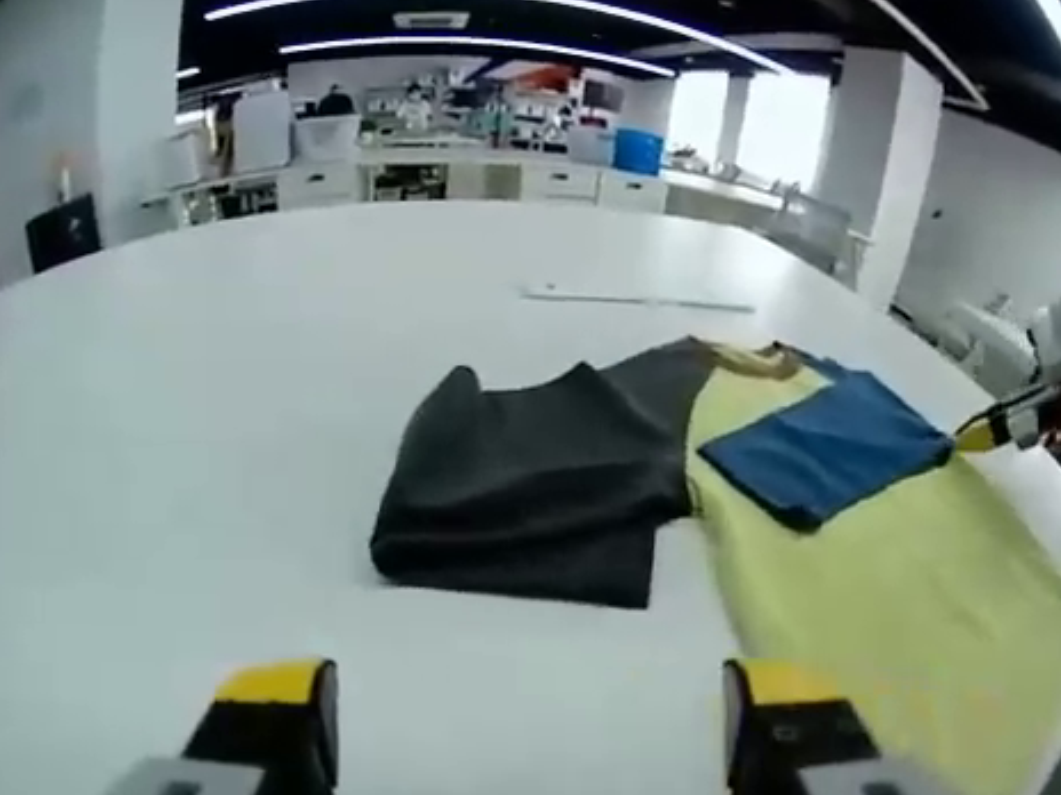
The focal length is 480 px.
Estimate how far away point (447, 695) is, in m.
0.16
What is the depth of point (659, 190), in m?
2.22
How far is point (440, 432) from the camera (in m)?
0.26
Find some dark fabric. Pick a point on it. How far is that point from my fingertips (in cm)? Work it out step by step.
Where the fingertips would meet: at (517, 649), depth ~ 12.4 cm
Dark fabric: at (536, 492), depth ~ 24.0 cm
Ahead = object depth - fingertip depth = 24.0 - 12.4 = 11.6 cm
Right of the fingertips ~ 0.7 cm
Down from the fingertips ~ -3.7 cm
Total distance = sqrt(ahead**2 + right**2 + down**2) = sqrt(11.6**2 + 0.7**2 + (-3.7)**2) = 12.2 cm
